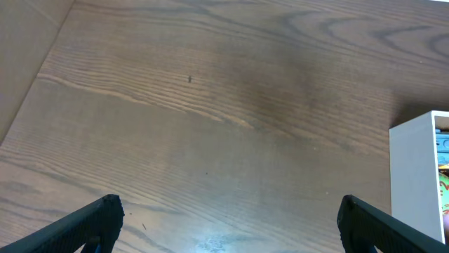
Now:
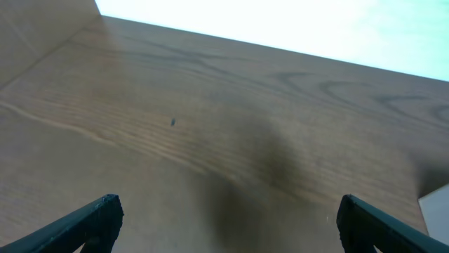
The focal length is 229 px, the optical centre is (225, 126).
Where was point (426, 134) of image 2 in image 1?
[414, 68]
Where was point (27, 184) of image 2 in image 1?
[95, 140]
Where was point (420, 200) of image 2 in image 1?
[390, 129]
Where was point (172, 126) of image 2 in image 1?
[189, 83]
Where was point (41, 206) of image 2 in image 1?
[111, 155]
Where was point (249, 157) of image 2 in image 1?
[255, 104]
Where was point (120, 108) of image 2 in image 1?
[143, 70]
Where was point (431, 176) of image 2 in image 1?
[406, 108]
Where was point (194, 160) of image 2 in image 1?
[211, 111]
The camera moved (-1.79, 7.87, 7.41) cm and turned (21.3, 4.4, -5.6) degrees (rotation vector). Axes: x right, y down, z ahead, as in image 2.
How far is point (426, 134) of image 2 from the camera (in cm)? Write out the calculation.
Match in image 1: (414, 68)
Lens distortion: small
With the camera's turn undone = (414, 68) rotated by (-21.3, -4.4, 5.6) degrees = (385, 172)
Parallax in x = 385 - 426 = -41 px
Pixels from centre = 385 - 225 = 160 px
Depth = (focal length * move right - pixels from centre * move ahead) / parallax = (229 * (-1.79) - 160 * 7.41) / (-41) = (-409.91 - 1185.6) / (-41) = -1595.51 / (-41) = 38.9 cm
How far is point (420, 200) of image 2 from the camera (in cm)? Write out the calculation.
Match in image 1: (390, 129)
Lens distortion: small
With the camera's turn undone = (390, 129) rotated by (-21.3, -4.4, 5.6) degrees = (372, 233)
Parallax in x = 372 - 420 = -48 px
Pixels from centre = 372 - 225 = 147 px
Depth = (focal length * move right - pixels from centre * move ahead) / parallax = (229 * (-1.79) - 147 * 7.41) / (-48) = (-409.91 - 1089.27) / (-48) = -1499.18 / (-48) = 31.2 cm
